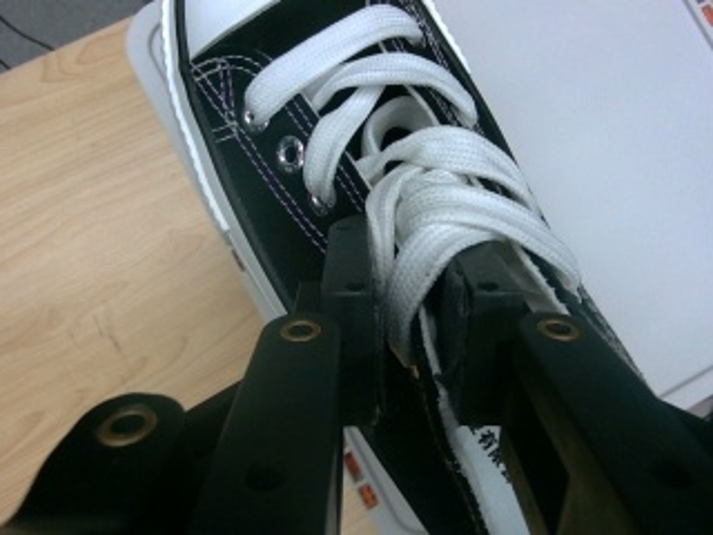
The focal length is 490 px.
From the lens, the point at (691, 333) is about 208 mm away.
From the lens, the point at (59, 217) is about 367 mm away.
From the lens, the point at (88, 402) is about 359 mm away.
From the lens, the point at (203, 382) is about 362 mm away.
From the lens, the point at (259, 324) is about 366 mm away.
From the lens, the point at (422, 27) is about 133 mm away.
